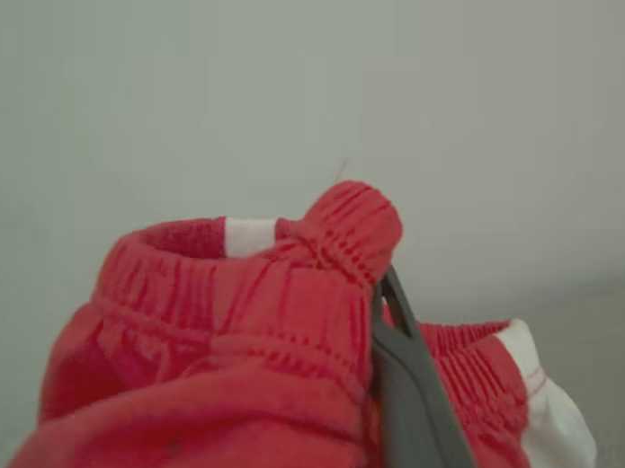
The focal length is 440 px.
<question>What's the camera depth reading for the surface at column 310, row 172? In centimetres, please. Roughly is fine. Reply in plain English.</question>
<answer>40 cm, roughly.</answer>
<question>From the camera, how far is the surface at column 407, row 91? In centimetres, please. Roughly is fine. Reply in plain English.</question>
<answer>It's 40 cm away.</answer>
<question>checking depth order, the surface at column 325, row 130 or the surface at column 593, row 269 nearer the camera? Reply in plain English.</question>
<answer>The surface at column 325, row 130 is in front.</answer>
